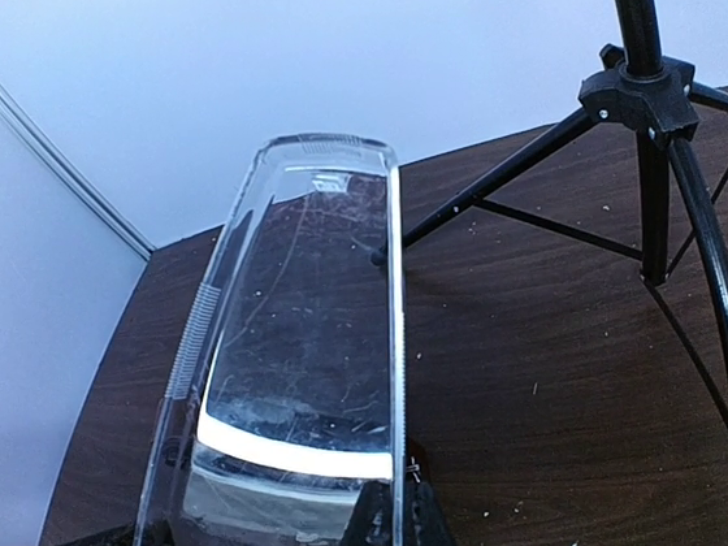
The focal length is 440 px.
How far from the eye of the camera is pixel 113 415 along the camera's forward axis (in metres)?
0.550

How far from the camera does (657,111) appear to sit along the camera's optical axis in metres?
0.160

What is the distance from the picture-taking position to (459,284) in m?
0.407

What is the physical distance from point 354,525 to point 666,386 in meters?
0.282

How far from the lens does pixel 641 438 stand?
0.243m

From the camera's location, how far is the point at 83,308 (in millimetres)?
710

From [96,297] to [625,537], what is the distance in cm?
86.7

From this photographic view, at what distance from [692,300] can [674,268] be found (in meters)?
0.031

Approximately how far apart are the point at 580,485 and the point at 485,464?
0.071 m

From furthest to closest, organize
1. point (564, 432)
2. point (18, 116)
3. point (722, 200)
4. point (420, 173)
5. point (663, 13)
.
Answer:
point (18, 116), point (420, 173), point (663, 13), point (722, 200), point (564, 432)

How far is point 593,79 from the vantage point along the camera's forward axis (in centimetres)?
19.3

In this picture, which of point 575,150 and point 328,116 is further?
point 328,116

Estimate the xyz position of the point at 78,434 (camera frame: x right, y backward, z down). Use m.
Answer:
(-0.456, -0.571, 0.257)

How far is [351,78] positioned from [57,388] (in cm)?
69.0

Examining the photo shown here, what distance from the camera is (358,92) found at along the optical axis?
0.516 meters

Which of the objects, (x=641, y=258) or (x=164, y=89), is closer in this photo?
(x=641, y=258)

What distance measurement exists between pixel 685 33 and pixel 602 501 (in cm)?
48.6

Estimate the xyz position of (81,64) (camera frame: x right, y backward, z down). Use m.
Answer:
(-0.437, -0.528, -0.312)

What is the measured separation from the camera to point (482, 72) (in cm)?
46.2

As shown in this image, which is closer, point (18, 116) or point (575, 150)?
point (575, 150)

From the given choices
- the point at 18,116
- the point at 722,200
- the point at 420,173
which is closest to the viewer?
the point at 722,200

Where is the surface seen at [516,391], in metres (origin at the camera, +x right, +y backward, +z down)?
(0.115, -0.315, 0.091)

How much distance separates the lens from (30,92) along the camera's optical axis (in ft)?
1.891
